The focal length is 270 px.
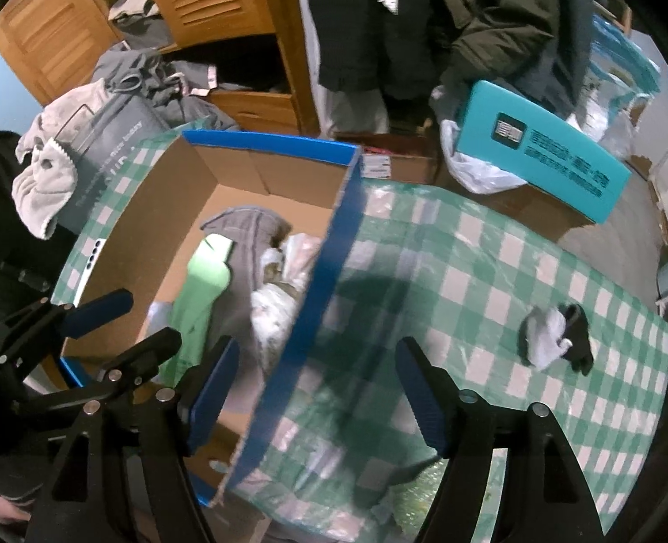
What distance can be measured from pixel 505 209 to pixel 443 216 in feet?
0.984

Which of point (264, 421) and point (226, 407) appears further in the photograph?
point (226, 407)

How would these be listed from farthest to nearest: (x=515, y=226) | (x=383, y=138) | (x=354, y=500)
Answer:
(x=383, y=138), (x=515, y=226), (x=354, y=500)

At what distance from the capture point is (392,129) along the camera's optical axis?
2.307 feet

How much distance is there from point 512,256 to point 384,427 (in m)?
0.236

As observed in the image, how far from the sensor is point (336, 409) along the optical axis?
233 mm

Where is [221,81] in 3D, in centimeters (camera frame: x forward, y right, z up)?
(71.4, -37.8, 66.2)

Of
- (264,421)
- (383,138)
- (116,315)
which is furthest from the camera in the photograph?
(383,138)

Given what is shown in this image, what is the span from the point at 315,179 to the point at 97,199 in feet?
1.649

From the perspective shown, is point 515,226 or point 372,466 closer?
point 372,466

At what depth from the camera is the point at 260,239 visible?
267mm

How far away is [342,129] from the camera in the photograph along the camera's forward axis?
2.223 ft

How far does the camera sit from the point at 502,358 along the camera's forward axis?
0.807 ft

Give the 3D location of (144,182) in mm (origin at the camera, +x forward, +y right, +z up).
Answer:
(240, -211, 101)

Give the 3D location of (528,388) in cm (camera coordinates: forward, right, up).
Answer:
(23.2, 22.4, -13.2)

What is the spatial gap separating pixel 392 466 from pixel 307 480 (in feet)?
0.274

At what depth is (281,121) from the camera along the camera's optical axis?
0.744 metres

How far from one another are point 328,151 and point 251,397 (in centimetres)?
24.0

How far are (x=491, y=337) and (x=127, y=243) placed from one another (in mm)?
417

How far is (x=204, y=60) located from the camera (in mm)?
666

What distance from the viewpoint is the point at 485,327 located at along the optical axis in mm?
257

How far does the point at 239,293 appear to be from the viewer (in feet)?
0.820

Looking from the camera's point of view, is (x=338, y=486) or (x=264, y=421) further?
(x=338, y=486)
